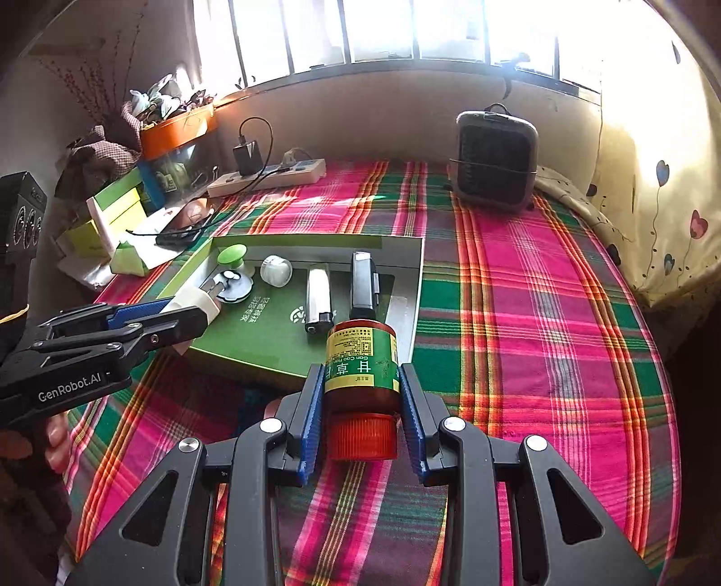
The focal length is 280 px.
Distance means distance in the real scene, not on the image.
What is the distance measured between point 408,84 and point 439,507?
2.008 ft

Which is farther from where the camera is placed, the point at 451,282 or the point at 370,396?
the point at 451,282

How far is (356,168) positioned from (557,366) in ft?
1.568

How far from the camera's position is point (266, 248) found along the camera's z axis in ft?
0.933

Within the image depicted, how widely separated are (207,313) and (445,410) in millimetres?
144

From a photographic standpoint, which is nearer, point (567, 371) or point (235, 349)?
point (567, 371)

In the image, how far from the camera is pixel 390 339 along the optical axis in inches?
4.54

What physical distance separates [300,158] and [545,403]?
56.8 centimetres

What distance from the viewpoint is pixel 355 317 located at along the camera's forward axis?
0.200m

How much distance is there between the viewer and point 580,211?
12.69 inches

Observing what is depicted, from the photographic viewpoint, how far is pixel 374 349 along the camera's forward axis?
0.353 ft

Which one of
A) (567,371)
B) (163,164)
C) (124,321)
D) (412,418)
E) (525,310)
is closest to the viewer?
(412,418)

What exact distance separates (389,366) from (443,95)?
535 millimetres

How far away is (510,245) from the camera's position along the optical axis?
278 millimetres

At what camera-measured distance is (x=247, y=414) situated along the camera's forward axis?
0.573 feet

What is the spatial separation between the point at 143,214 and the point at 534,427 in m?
0.796

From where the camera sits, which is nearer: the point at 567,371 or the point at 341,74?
the point at 567,371

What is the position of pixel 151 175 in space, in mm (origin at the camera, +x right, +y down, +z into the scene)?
(-531, -327, 508)

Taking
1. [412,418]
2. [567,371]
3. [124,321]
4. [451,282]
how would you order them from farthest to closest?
[451,282] → [567,371] → [124,321] → [412,418]

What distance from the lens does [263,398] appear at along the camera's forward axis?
18.1 cm

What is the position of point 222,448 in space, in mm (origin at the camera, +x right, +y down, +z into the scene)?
(-42, 45, 70)

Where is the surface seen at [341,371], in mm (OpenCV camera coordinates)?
(-6, 26, 104)

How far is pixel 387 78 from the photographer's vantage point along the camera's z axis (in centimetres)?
41.1
